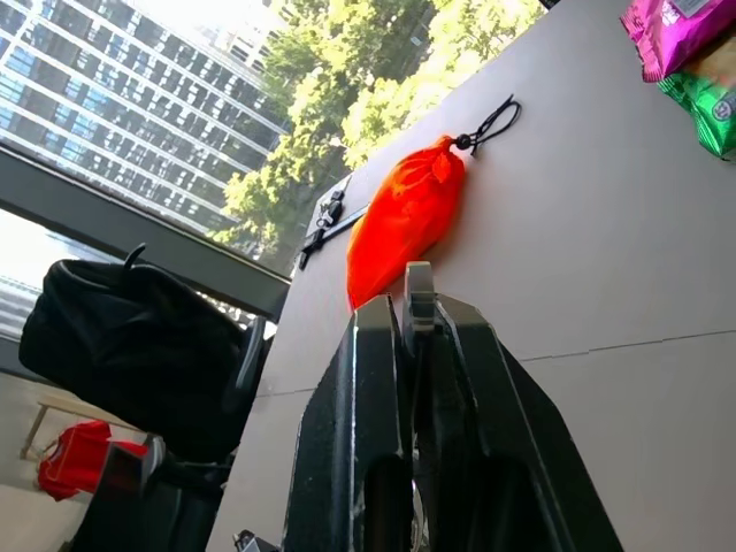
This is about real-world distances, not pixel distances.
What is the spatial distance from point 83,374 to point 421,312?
1014mm

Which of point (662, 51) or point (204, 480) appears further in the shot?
point (204, 480)

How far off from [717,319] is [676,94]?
0.136 metres

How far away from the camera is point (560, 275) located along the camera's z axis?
30.4 cm

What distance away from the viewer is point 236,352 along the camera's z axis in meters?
0.967

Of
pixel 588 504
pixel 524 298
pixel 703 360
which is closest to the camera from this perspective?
pixel 588 504

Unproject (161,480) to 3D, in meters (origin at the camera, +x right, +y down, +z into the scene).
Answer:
(-0.425, 0.428, 0.966)

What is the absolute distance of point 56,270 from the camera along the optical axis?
861mm

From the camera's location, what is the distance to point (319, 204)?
81.2cm

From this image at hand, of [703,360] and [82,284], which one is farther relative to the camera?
[82,284]

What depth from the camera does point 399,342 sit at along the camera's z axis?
7.9 cm

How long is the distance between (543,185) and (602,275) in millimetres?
111

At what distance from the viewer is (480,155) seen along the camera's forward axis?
1.509 feet

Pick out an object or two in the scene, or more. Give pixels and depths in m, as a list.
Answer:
- black bag [128,345]: 0.891 m

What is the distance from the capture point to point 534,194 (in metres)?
0.366

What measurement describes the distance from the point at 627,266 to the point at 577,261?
35 mm

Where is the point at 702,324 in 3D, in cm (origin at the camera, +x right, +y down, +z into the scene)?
(16.6, 2.2, 21.9)

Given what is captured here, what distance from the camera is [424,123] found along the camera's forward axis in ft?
2.028
